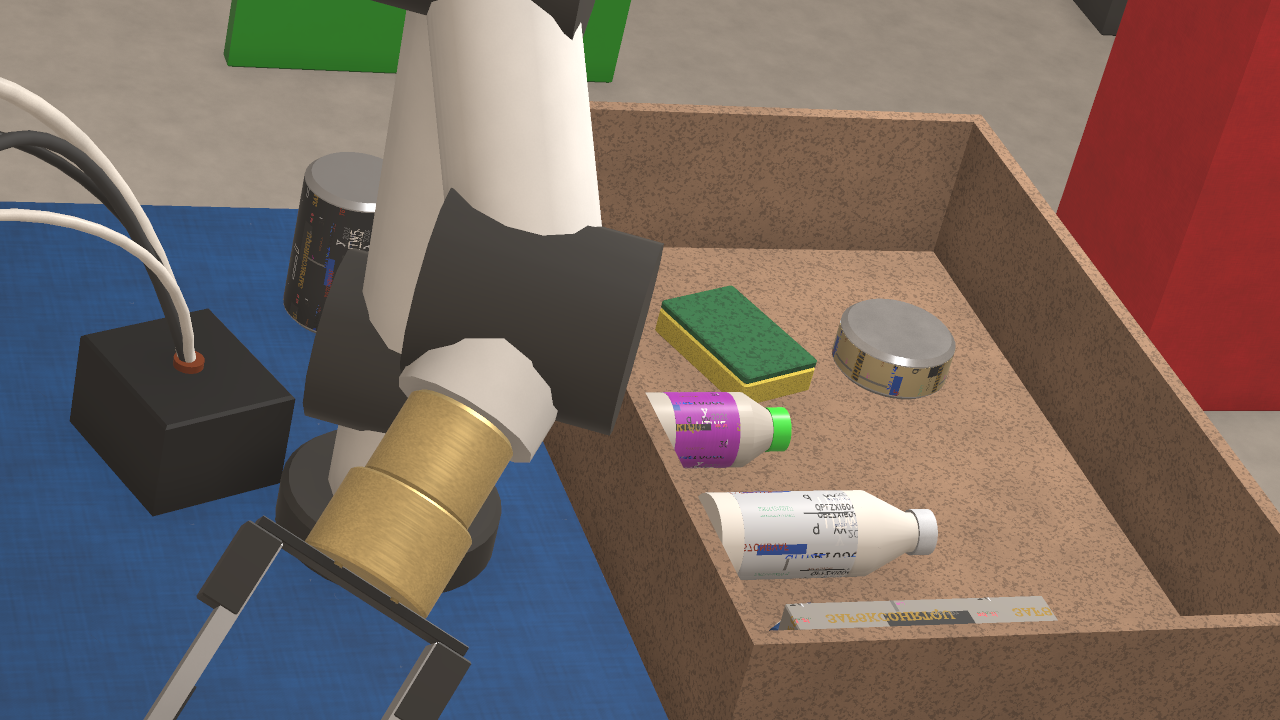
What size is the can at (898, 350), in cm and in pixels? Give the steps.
Physical size ≈ 8.4 cm
Endpoints: (837, 331), (949, 366)
Size in the image = √((949 − 837)² + (366 − 331)²) = 117 px
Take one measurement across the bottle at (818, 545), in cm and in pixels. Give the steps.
Physical size ≈ 5.5 cm
Endpoints: (817, 491), (819, 577)
Size in the image = √((819 − 817)² + (577 − 491)²) = 86 px
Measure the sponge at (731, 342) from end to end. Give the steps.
Physical size ≈ 10.8 cm
Endpoints: (680, 297), (790, 394)
Size in the image = √((790 − 680)² + (394 − 297)²) = 147 px
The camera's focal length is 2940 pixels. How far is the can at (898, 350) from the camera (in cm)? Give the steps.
Depth = focal length × physical size / size in the image = 2940 × 8.4 / 117 = 211.1 cm
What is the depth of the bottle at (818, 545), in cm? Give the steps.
Depth = focal length × physical size / size in the image = 2940 × 5.5 / 86 = 188.0 cm
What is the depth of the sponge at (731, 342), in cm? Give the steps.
Depth = focal length × physical size / size in the image = 2940 × 10.8 / 147 = 216.0 cm
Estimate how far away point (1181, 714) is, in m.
1.78
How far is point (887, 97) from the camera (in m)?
4.62
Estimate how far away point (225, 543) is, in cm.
180.3
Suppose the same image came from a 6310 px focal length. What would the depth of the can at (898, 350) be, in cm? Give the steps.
Depth = focal length × physical size / size in the image = 6310 × 8.4 / 117 = 453.0 cm
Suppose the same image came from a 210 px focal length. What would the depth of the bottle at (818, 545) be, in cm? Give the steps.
Depth = focal length × physical size / size in the image = 210 × 5.5 / 86 = 13.4 cm
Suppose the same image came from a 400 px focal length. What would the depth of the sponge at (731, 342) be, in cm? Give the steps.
Depth = focal length × physical size / size in the image = 400 × 10.8 / 147 = 29.4 cm
